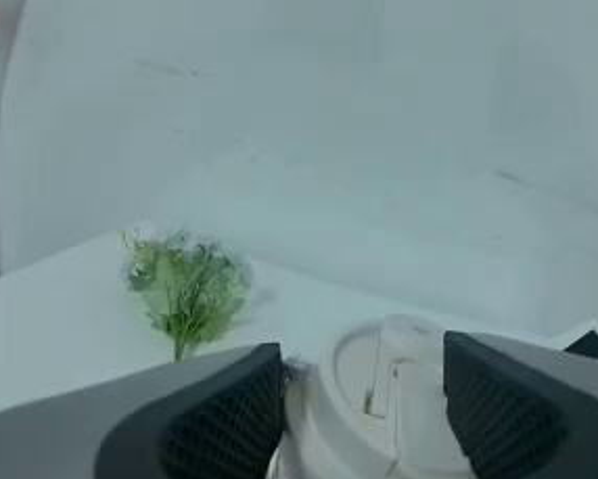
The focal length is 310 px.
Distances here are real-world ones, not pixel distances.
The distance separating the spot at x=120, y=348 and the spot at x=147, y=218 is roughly 42.8 cm.
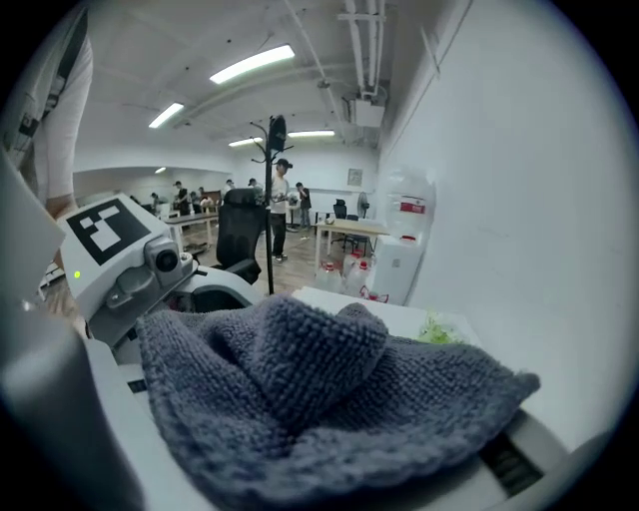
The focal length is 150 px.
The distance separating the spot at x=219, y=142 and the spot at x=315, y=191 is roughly 394.2 cm.
